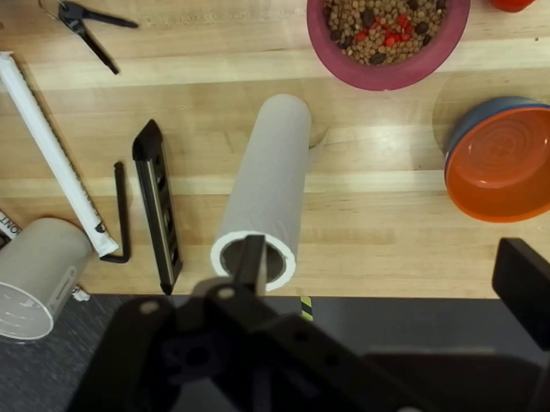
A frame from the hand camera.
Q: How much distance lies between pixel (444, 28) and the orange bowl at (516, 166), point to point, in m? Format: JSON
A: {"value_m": 0.164}
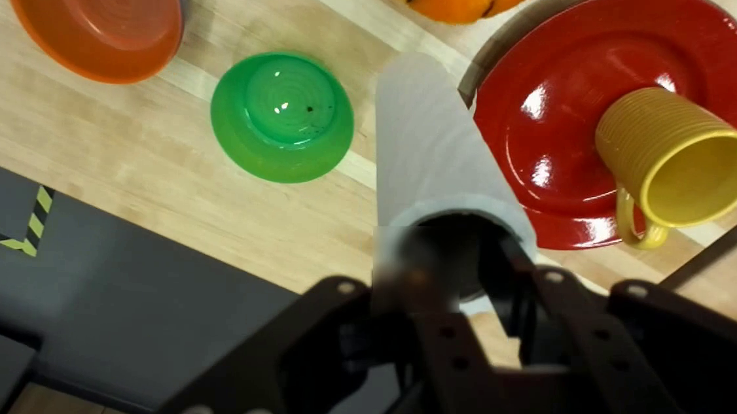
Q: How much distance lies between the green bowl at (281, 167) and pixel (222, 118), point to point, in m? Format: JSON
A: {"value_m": 0.066}
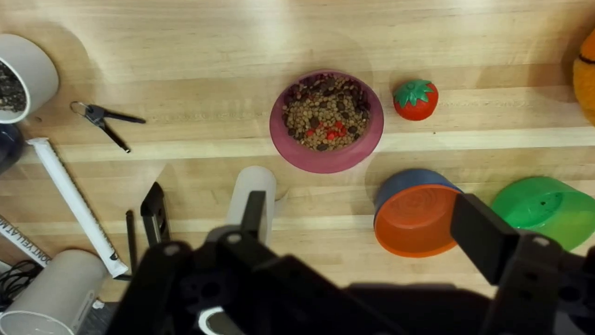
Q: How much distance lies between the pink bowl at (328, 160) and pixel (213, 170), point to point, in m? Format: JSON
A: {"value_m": 0.156}
